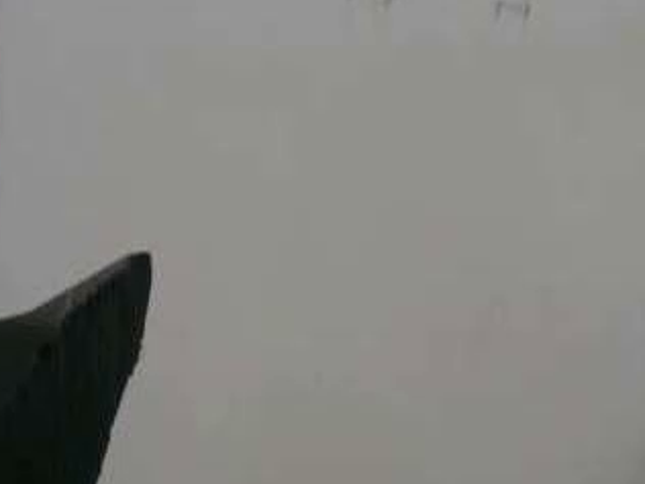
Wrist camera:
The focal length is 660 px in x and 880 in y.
**What's the depth to the surface at column 605, row 66 in centimeters?**
The image puts the surface at column 605, row 66 at a depth of 48.2 cm.

**How far away from the viewer does the surface at column 525, row 482 sit in centimeters?**
As far as I can tell, the surface at column 525, row 482 is 52.2 cm from the camera.

**Which is nearer to us in this shot, the surface at column 623, row 74 or the surface at column 119, row 205?**
When the surface at column 623, row 74 and the surface at column 119, row 205 are compared by distance to the camera, the closer is the surface at column 623, row 74.

